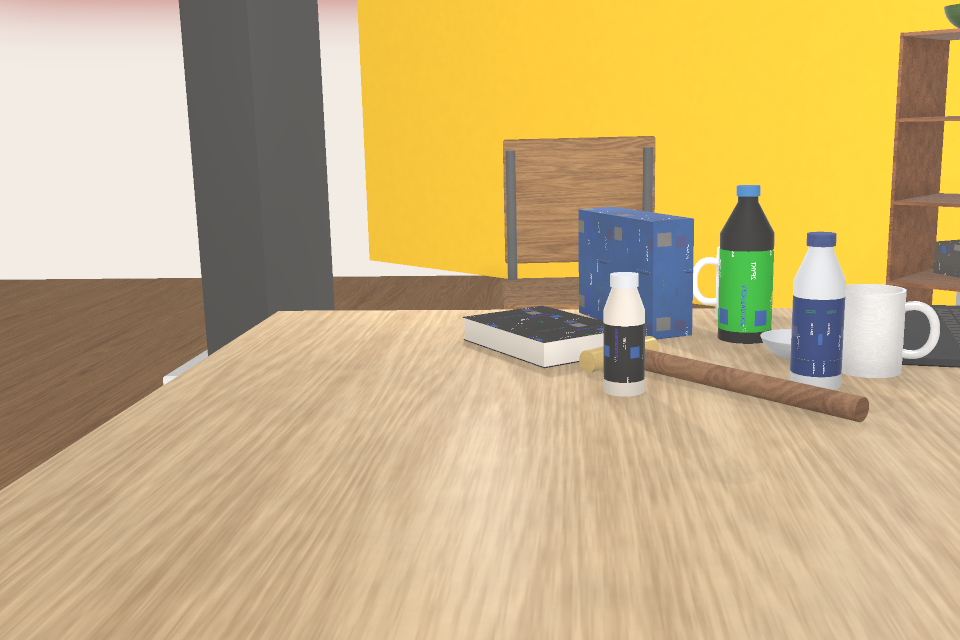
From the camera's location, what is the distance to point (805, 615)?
0.590 metres

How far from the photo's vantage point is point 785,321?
55.58 inches

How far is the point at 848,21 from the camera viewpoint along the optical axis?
4.042 meters

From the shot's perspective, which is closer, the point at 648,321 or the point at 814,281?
the point at 814,281

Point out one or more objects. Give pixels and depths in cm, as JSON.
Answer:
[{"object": "hammer", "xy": [742, 382], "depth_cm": 103.8}, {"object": "mug", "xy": [880, 330], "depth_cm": 109.2}]

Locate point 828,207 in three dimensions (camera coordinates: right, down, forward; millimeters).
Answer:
(1494, -482, 4229)

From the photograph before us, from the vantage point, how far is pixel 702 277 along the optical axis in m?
4.737

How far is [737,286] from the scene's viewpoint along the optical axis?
50.07 inches

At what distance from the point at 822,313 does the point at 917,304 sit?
136 mm

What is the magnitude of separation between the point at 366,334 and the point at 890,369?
68.7 centimetres

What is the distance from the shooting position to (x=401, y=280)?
571.2 cm

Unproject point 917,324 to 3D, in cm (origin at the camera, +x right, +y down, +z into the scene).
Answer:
(58.3, 0.6, 131.5)

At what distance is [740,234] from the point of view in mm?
1258

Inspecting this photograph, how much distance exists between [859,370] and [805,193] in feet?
11.125

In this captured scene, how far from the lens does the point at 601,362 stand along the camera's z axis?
3.782 feet

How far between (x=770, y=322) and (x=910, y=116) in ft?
5.459

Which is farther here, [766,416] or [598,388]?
[598,388]

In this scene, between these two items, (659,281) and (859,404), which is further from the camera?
(659,281)
